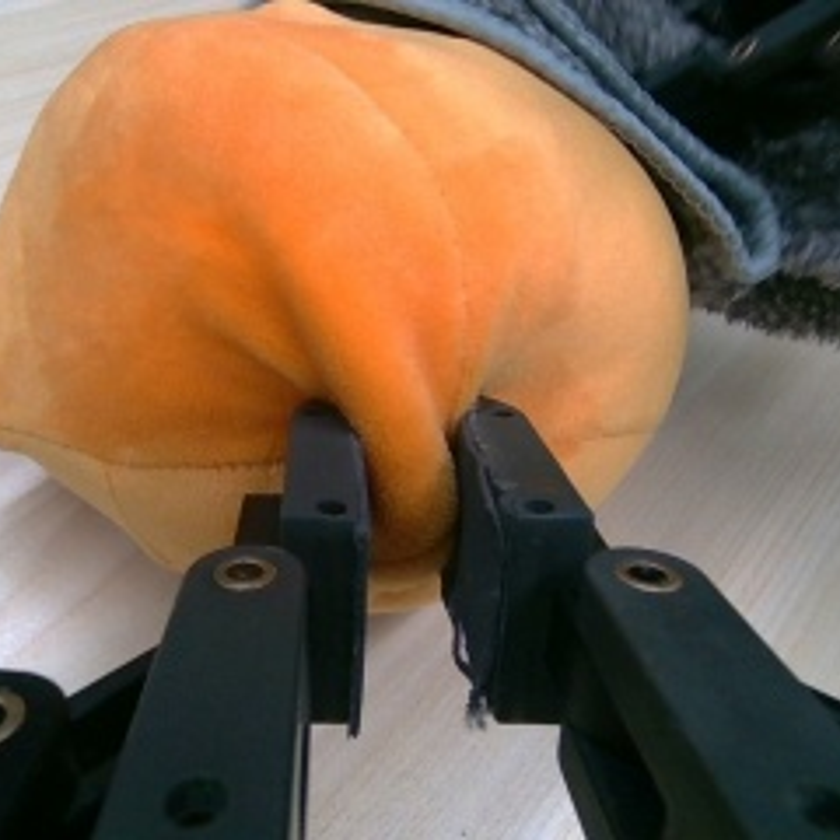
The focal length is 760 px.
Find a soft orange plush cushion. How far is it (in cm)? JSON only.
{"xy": [323, 215], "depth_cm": 8.9}
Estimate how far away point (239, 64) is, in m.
0.09
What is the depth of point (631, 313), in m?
0.12
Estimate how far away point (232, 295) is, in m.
0.09
